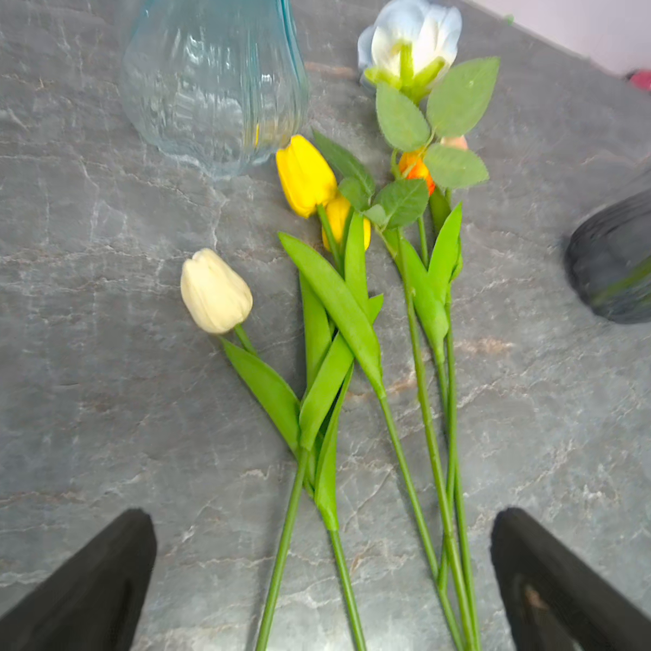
After the yellow tulip at (307, 177) and the teal-blue vase at (177, 44) trade places, the teal-blue vase at (177, 44) ends up on which side of where it started in the image, right or left? Answer in JSON.
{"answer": "right"}

If the picture were mirrored horizontally, on which side of the yellow tulip at (307, 177) would the teal-blue vase at (177, 44) show up, right or left? Answer in JSON.
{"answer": "right"}

